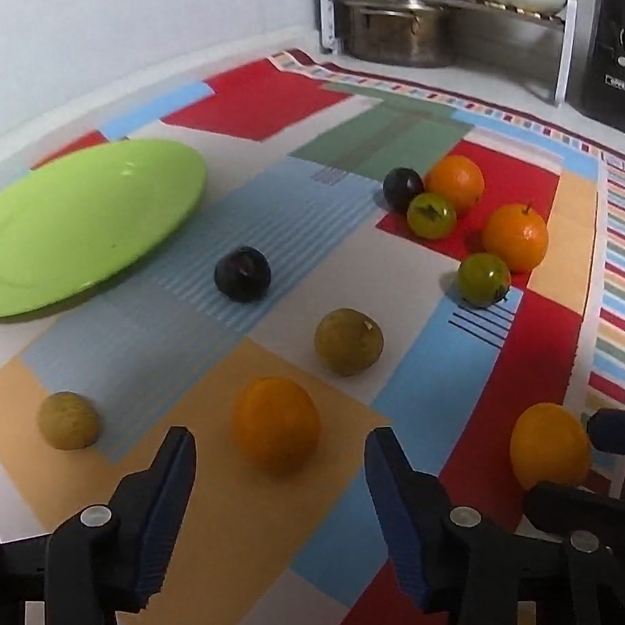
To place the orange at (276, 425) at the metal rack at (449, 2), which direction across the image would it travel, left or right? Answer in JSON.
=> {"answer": "right"}
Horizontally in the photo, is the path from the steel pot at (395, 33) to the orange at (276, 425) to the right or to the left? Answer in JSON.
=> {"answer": "left"}
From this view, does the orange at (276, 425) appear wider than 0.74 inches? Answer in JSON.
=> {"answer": true}
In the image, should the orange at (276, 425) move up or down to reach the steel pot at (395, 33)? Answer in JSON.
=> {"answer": "up"}
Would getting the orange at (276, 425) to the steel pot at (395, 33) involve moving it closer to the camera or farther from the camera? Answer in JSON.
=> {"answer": "farther"}
